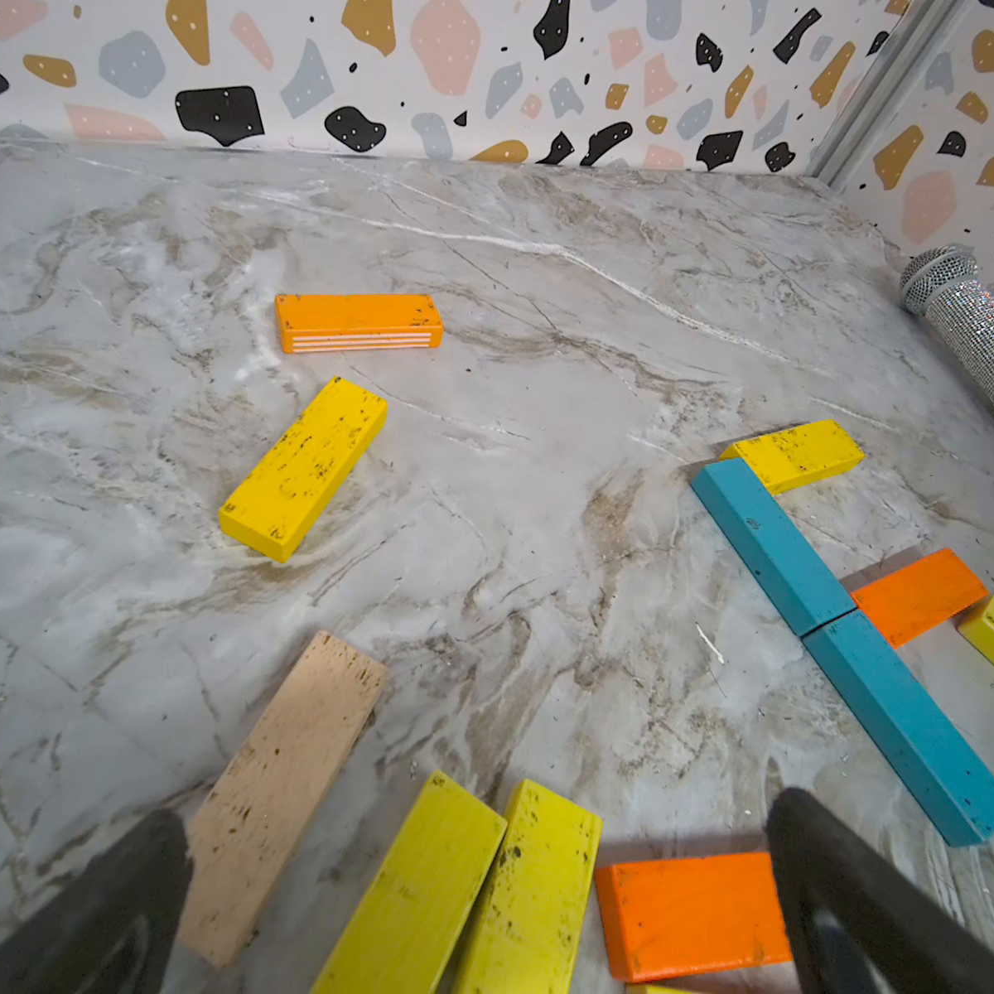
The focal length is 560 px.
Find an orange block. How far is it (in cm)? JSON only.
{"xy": [933, 588], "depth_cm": 28.2}
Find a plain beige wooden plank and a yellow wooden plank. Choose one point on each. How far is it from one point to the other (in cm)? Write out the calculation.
Plain beige wooden plank: pixel (259, 809), depth ≈ 16.6 cm
Yellow wooden plank: pixel (392, 950), depth ≈ 15.5 cm
Difference in the image plane ≈ 5.1 cm
Depth difference = 16.6 − 15.5 = 1.1 cm
Distance = √(difference in the image plane² + depth difference²) = √(5.1² + 1.1²) = 5.2 cm
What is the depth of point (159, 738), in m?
0.182
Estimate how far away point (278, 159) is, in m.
0.386
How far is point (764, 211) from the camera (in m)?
0.530
